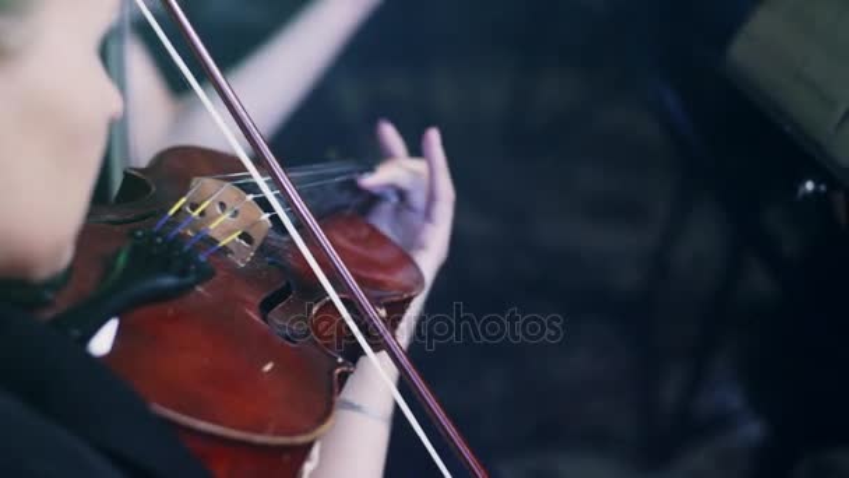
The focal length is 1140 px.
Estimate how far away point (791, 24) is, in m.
0.620
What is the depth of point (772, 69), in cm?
63.3
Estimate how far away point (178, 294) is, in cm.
46.7
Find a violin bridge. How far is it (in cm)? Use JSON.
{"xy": [225, 217], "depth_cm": 50.1}
